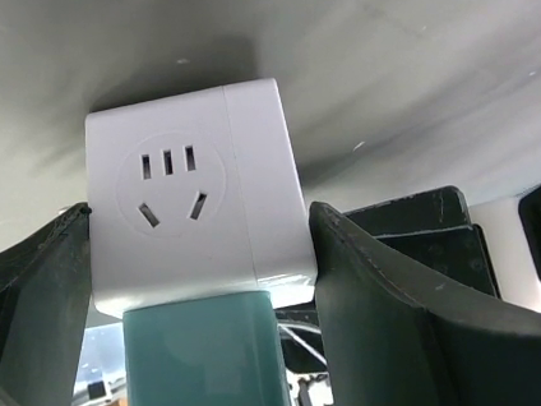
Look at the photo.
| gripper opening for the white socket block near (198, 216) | 5.7cm |
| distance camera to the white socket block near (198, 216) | 13.2cm |
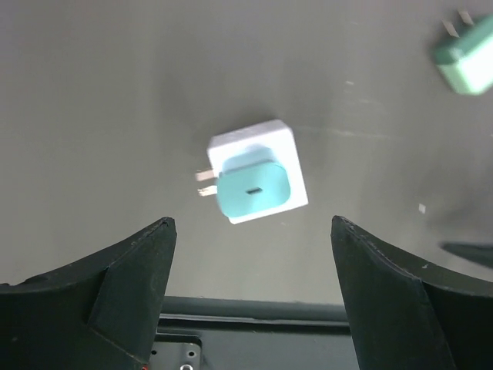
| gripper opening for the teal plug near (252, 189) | 2.8cm |
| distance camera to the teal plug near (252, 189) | 17.2cm |
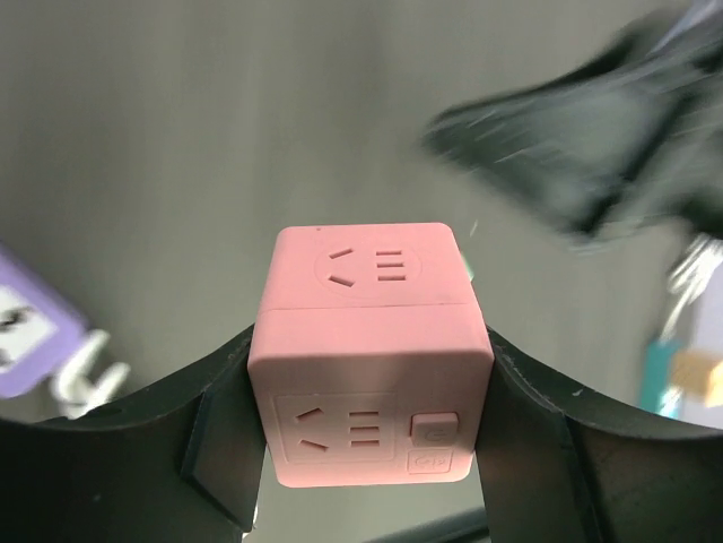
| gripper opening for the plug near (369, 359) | 5.7cm |
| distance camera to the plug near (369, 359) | 10.2cm |
